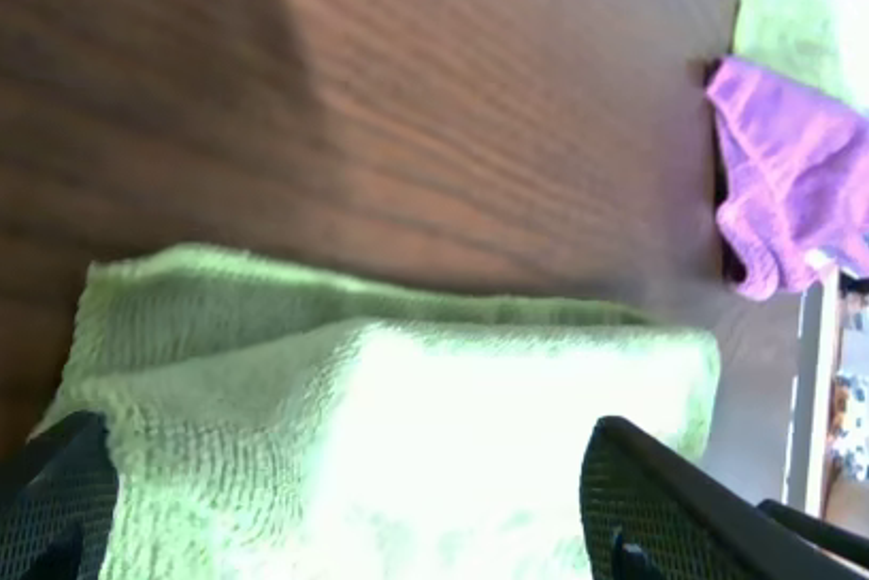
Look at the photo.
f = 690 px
What distance along the pointing axis separates the jaws from the cloth at <380, 427>?
Roughly 4.4 centimeters
how much do we shift the wrist sideways to center the fingers on the cloth at <380, 427>
0.9 centimeters to the right
